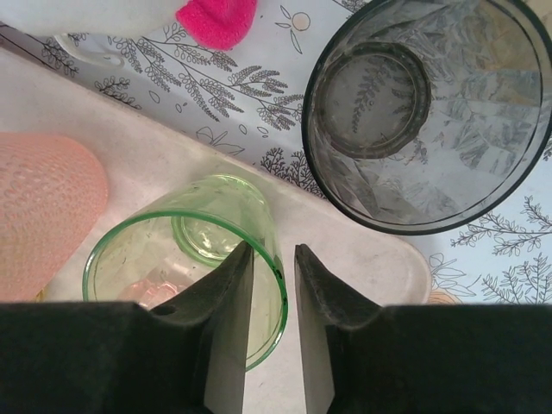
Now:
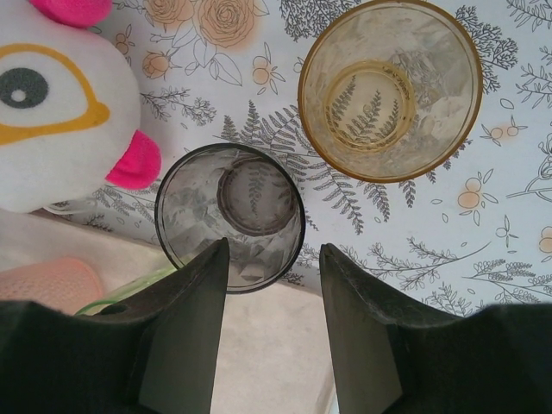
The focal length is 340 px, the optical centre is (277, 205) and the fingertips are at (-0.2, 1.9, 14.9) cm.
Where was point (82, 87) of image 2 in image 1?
out of view
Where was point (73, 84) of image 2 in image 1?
out of view
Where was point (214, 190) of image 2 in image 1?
[317, 80]
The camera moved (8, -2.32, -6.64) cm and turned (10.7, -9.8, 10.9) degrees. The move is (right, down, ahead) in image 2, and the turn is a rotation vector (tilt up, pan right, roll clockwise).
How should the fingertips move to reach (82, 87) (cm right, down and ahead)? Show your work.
In image 1: out of view, so can't triangulate
Depth ≈ 17.5 cm
Right of the camera ≈ -10.2 cm
Down from the camera ≈ -6.1 cm
Offset = (right, down, depth) − fingertips = (-10.2, -6.1, 17.5) − (-0.2, 1.9, 14.9) = (-10.0, -8.0, 2.6) cm
Would closing now pinch that exact spot? no
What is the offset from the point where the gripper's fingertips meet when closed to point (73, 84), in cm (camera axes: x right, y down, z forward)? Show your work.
In image 1: out of view, so can't triangulate
Depth ≈ 17.2 cm
Right of the camera = (x − centre x) × depth ÷ focal length = (73 − 277) × 17.2 ÷ 340 = -10.3 cm
Down from the camera = (y − centre y) × depth ÷ focal length = (84 − 205) × 17.2 ÷ 340 = -6.1 cm
Offset = (right, down, depth) − fingertips = (-10.3, -6.1, 17.2) − (-0.2, 1.9, 14.9) = (-10.1, -8.0, 2.3) cm
Would closing now pinch that exact spot? no
